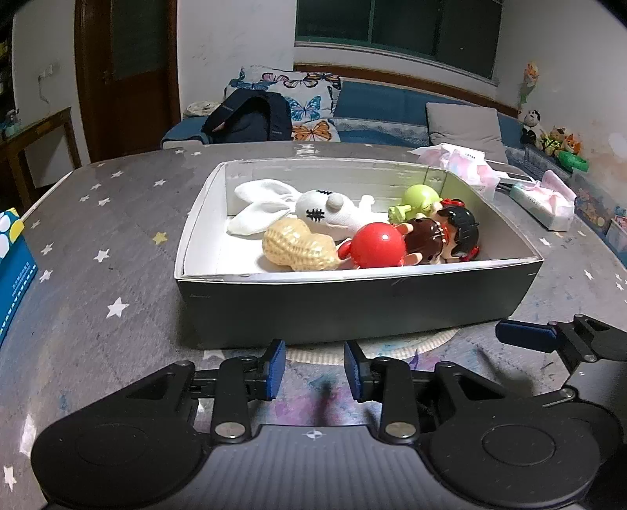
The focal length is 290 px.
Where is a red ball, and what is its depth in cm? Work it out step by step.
Location: (378, 245)
Endpoints: (349, 247), (404, 243)
Span in the image = sqrt((404 - 349)^2 + (247 - 243)^2) = 55 px
True span ≈ 4.9 cm
Distance = focal length * true span / span in the image = 290 * 4.9 / 55 = 25.8 cm
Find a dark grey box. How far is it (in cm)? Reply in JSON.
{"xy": [353, 310], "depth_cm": 18.7}
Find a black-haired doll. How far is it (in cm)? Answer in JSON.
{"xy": [451, 234], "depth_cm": 25.7}
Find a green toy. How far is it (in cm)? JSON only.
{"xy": [419, 196], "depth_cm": 31.1}
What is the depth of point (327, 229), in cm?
27.9
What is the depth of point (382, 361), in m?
0.109
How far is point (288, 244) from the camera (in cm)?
24.5
